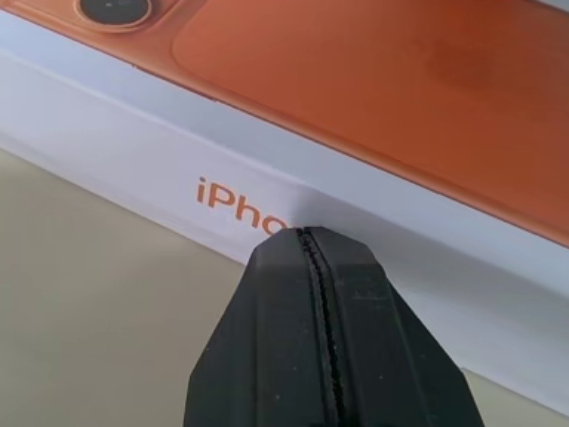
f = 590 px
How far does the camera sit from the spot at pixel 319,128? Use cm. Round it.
About 10cm.
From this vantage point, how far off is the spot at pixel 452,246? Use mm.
About 90mm from the camera.
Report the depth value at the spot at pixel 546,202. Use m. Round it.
The depth is 0.10m.
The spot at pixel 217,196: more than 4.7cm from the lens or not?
Yes.
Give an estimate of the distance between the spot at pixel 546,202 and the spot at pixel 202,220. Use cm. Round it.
Straight line: 6cm.
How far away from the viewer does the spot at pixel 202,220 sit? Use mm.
It's roughly 113mm from the lens.
